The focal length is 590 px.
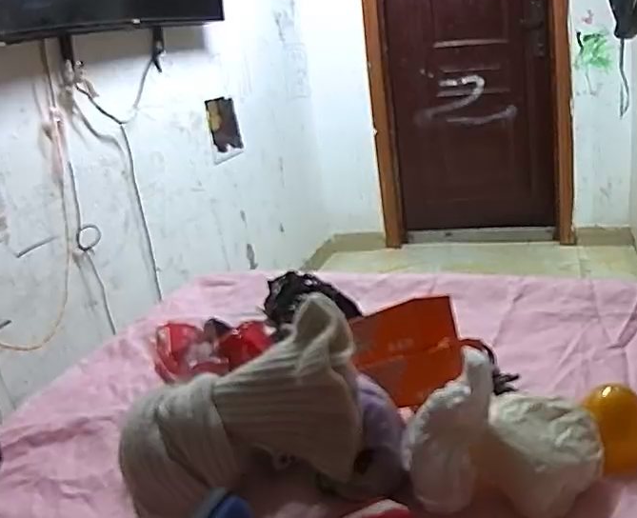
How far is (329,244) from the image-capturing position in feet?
9.69

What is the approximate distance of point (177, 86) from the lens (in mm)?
1759

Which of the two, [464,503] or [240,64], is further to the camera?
[240,64]

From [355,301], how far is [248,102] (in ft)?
6.21

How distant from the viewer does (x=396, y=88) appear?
2670 mm

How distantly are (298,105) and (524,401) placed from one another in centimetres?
252.5

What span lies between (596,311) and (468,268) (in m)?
2.15

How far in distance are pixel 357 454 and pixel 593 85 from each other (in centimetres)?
248.6

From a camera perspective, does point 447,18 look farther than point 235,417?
Yes

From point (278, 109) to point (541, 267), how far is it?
4.275 feet

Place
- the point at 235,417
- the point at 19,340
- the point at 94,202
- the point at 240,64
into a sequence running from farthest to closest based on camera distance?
1. the point at 240,64
2. the point at 94,202
3. the point at 19,340
4. the point at 235,417

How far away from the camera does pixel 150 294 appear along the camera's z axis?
163.5 cm

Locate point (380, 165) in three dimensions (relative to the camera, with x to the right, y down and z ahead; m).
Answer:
(0.280, -0.443, 2.754)

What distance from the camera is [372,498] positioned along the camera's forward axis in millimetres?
239

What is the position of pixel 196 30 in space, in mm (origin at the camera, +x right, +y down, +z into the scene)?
(-445, -755, 1842)

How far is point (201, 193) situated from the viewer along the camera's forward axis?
1.91 meters

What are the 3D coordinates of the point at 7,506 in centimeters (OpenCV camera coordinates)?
(-19.3, 12.8, 28.7)

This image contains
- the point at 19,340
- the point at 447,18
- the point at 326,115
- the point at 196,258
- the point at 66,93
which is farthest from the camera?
the point at 326,115

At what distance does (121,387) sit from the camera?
15.49 inches

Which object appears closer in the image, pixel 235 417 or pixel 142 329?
pixel 235 417

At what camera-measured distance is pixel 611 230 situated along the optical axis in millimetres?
2457

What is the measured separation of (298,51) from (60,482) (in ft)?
8.34

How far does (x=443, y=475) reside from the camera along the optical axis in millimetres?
215
